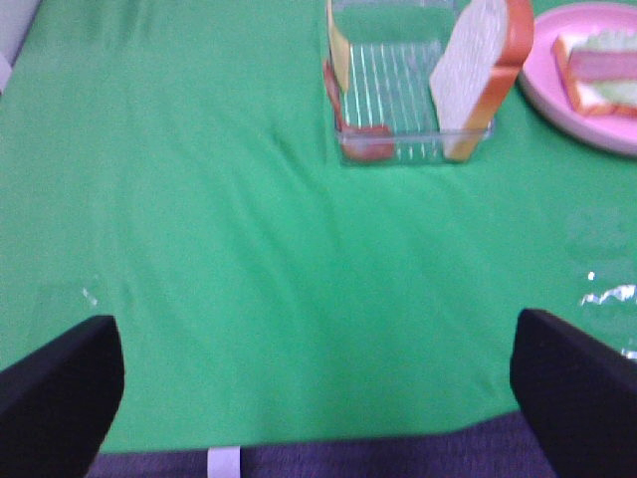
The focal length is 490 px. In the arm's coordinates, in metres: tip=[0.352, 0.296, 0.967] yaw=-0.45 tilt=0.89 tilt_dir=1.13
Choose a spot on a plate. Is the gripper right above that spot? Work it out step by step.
Plate: pixel (613, 133)
Spot straight below the gripper: (312, 446)
Offset right in the image: about 0.256 m
Offset up in the image: about 0.242 m
Image right, in the arm's axes = (cos(yaw), sin(yaw)) = (cos(-0.45), sin(-0.45)) = (0.900, -0.435)
Image up, in the arm's axes = (-sin(yaw), cos(yaw)) = (0.435, 0.900)
Move = offset right * image right + offset up * image up = 0.256 * (0.900, -0.435) + 0.242 * (0.435, 0.900) = (0.336, 0.106) m
New position = tip + move = (0.352, 0.296) + (0.336, 0.106) = (0.688, 0.402) m
Distance to move = sqrt(0.336^2 + 0.106^2) = 0.352 m
Lined up (within 0.02 m)? 0.352 >= 0.02, so no
